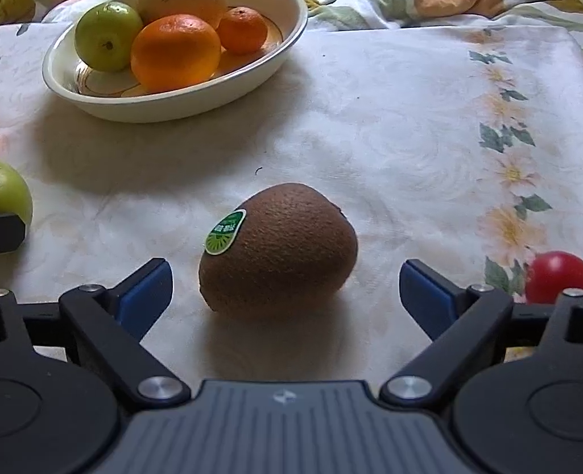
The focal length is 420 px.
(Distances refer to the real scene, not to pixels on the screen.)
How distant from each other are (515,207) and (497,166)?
0.094 ft

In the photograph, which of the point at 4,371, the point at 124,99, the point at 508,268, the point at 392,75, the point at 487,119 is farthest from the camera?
the point at 392,75

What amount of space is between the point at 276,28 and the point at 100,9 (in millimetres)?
129

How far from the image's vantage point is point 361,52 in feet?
0.901

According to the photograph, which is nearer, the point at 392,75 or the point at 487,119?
the point at 487,119

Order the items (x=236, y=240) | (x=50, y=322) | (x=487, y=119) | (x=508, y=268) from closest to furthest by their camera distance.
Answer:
1. (x=50, y=322)
2. (x=236, y=240)
3. (x=508, y=268)
4. (x=487, y=119)

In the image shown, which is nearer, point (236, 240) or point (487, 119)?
point (236, 240)

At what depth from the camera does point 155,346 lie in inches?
6.33

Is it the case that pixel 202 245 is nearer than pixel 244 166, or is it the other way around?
pixel 202 245

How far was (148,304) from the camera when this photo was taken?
0.111 m

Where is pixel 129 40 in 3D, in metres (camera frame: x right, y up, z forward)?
(-0.109, 0.128, 0.245)

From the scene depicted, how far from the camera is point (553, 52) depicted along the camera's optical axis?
260 millimetres

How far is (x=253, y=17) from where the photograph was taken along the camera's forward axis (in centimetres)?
25.4

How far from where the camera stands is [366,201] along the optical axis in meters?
0.199

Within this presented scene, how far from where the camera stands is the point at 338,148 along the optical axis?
0.221m

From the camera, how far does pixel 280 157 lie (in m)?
0.219

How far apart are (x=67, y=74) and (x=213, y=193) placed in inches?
6.21

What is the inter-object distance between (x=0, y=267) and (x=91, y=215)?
0.059 m

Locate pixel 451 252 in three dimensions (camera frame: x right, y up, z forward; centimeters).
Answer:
(7.1, -0.8, 18.0)

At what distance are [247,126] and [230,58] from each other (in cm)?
6.7

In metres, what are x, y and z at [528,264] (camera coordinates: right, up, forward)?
(0.107, -0.016, 0.172)

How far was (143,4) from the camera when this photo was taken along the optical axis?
0.829ft

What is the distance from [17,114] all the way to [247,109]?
180mm
